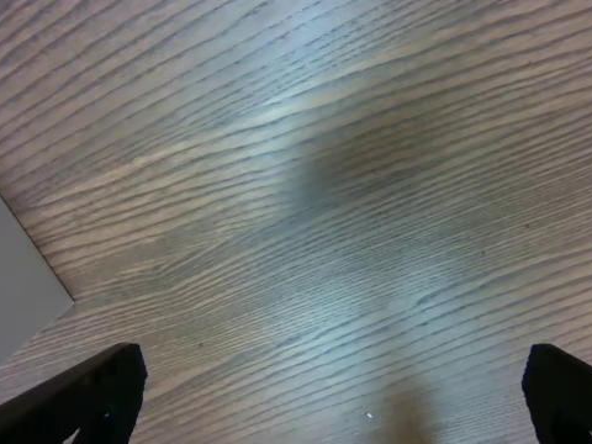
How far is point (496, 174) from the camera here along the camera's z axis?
0.808ft

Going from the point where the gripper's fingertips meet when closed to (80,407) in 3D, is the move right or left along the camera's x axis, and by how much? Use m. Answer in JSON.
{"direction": "left", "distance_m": 0.047}

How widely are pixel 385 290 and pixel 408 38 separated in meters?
0.165

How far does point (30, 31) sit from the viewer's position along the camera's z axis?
249 mm

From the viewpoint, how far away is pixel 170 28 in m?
0.239

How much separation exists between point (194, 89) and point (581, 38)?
22.9 cm

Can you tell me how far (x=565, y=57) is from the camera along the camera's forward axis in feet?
0.718

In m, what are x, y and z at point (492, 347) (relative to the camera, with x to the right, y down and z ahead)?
(0.149, 0.095, 0.290)

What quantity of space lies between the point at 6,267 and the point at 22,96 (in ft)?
0.358

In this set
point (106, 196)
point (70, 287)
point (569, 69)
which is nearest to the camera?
point (569, 69)

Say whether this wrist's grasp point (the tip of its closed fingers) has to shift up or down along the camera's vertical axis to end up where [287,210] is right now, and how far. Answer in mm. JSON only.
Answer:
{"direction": "up", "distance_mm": 42}

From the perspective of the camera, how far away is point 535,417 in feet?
0.282

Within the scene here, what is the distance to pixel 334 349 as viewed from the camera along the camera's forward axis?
305 millimetres

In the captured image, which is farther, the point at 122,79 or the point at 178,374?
the point at 178,374

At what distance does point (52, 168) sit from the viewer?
278 millimetres

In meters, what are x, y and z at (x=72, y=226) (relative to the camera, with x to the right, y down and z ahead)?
(-0.156, 0.003, 0.292)

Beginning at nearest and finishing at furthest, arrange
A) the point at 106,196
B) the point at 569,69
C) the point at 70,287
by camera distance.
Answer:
the point at 569,69
the point at 106,196
the point at 70,287

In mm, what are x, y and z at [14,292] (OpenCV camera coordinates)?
(-179, 45, 269)

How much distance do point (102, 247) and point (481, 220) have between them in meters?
0.263

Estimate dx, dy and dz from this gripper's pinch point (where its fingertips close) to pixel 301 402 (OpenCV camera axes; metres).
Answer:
(-0.002, 0.113, 0.232)

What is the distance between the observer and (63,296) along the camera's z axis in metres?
0.305

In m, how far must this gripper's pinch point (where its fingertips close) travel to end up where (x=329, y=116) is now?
0.182

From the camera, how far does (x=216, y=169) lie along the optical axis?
0.266m

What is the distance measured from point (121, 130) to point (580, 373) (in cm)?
26.8

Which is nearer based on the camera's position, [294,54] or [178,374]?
[294,54]

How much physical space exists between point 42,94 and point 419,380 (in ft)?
1.085

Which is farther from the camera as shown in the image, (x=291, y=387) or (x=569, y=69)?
(x=291, y=387)
